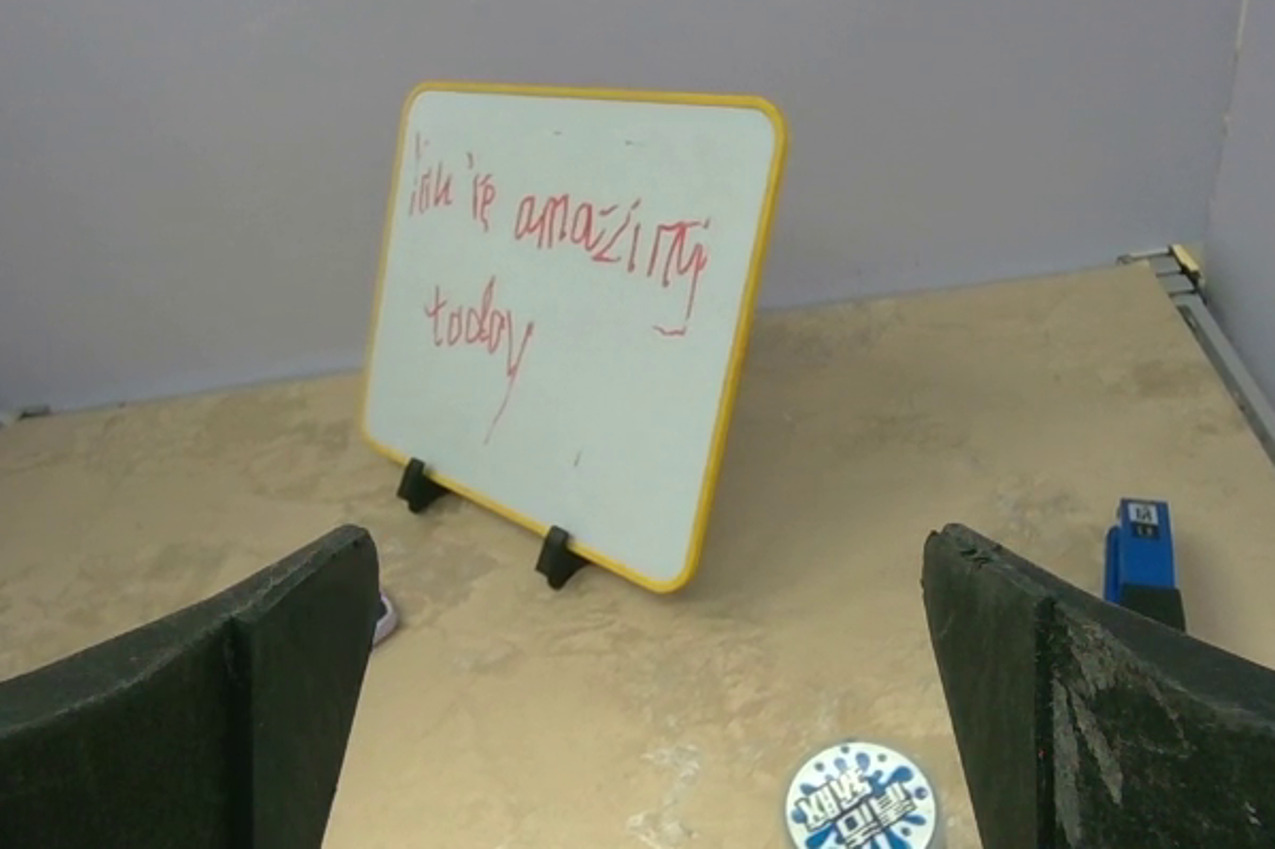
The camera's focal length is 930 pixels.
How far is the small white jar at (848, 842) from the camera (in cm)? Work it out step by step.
Physical size ~ 5.9 cm
Endpoints: (787, 845), (944, 839)
Size in the image = sqrt((944 - 787)**2 + (845 - 839)**2) = 157 px
Distance from the camera = focal length * physical size / size in the image = 930 * 5.9 / 157 = 34.9 cm
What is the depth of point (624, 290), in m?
0.547
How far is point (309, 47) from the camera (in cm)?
70.9
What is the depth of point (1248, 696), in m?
0.078
